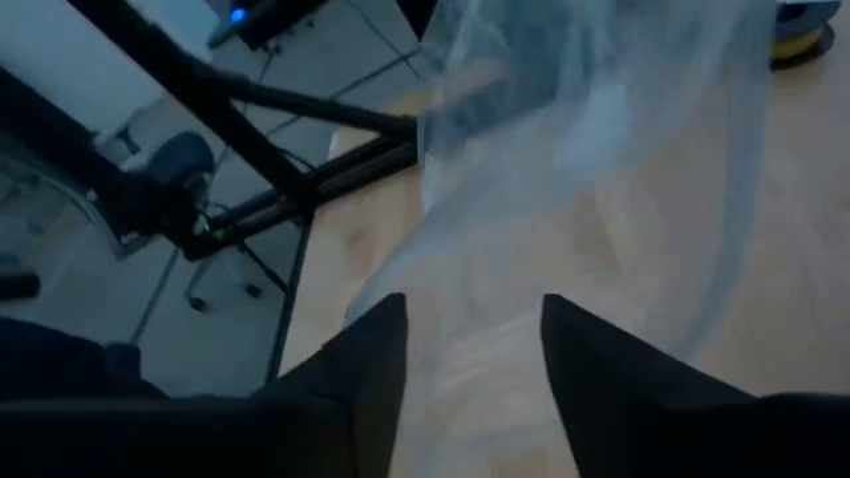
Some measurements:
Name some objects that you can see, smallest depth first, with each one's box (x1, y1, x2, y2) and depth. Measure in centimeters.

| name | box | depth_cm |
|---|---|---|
| black metal frame | [68, 0, 417, 260] | 50.5 |
| office chair | [142, 131, 283, 312] | 163.2 |

